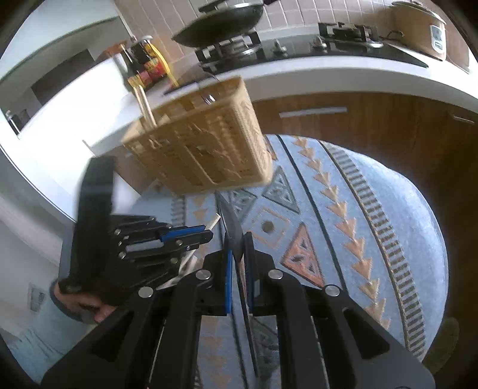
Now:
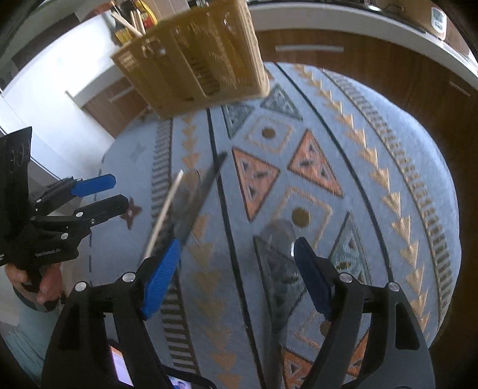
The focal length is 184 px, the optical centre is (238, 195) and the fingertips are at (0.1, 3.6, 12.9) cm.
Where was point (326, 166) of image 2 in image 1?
[315, 261]
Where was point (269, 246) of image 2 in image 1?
[260, 324]
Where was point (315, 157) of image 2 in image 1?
[306, 253]
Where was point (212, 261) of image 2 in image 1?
[219, 330]
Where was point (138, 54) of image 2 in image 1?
[147, 145]
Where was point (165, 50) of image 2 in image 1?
[171, 144]
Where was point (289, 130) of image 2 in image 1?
[286, 224]
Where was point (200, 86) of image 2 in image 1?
[207, 175]
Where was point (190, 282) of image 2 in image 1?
[203, 342]
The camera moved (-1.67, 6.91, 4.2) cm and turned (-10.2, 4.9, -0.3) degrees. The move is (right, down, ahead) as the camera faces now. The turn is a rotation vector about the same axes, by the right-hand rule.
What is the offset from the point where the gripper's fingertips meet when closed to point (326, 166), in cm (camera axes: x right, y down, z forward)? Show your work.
Match in image 1: (315, 261)
Lens distortion: too large to triangulate
Depth: about 16.5 cm
Right of the camera: about 8.7 cm
Down from the camera: about -2.8 cm
Offset = (right, down, depth) - fingertips = (8.7, -2.8, 16.5) - (0.1, 3.6, 12.9) = (8.6, -6.4, 3.6) cm
Is that point where the fingertips would close? no
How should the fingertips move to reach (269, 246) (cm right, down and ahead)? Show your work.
Match in image 1: (260, 324)
Lens distortion: too large to triangulate
Depth: about 15.1 cm
Right of the camera: about 2.6 cm
Down from the camera: about 4.4 cm
Offset = (right, down, depth) - fingertips = (2.6, 4.4, 15.1) - (0.1, 3.6, 12.9) = (2.5, 0.8, 2.2) cm
Is that point where the fingertips would close? no
